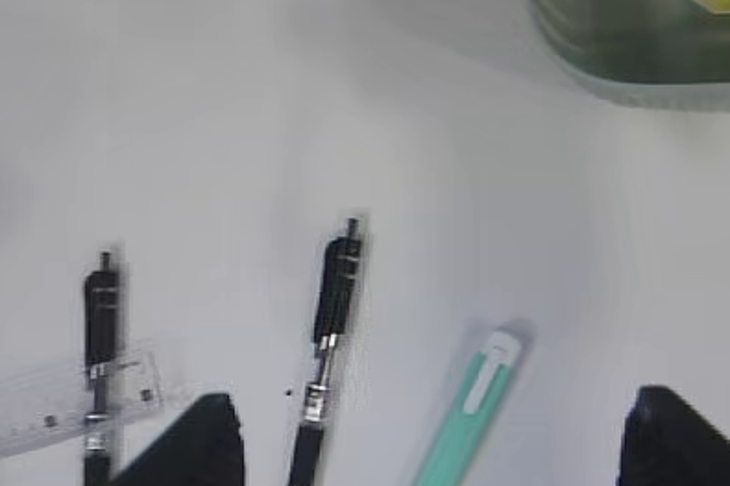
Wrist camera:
my fingertips and the black pen near (x=342, y=254), less than 610 mm apart? Answer in JSON. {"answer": true}
In this image, is the teal knife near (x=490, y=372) less than 190 mm from the tips of the fingers? Answer in JSON. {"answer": false}
